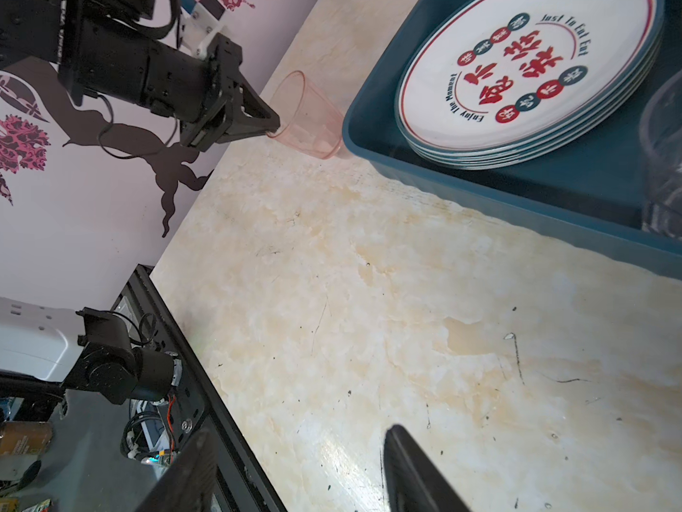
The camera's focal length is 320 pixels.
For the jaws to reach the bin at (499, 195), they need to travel 6 inches to the right, 1 inch up and 6 inches forward.
